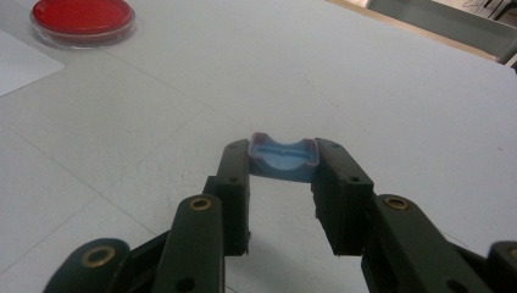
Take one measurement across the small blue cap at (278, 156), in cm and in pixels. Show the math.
Physical span ≈ 2.3 cm
Edge pixels: (248, 153), (318, 162)
Span in pixels = √((318 − 248)² + (162 − 153)²) = 71 px
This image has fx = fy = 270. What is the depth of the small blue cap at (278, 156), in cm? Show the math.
Distance = focal length × physical span / span in pixels = 270 × 2.3 / 71 = 8.7 cm
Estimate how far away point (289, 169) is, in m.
0.083
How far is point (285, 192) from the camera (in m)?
0.157
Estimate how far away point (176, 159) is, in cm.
16.0
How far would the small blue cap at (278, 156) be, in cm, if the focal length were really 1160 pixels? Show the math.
Distance = focal length × physical span / span in pixels = 1160 × 2.3 / 71 = 37.6 cm
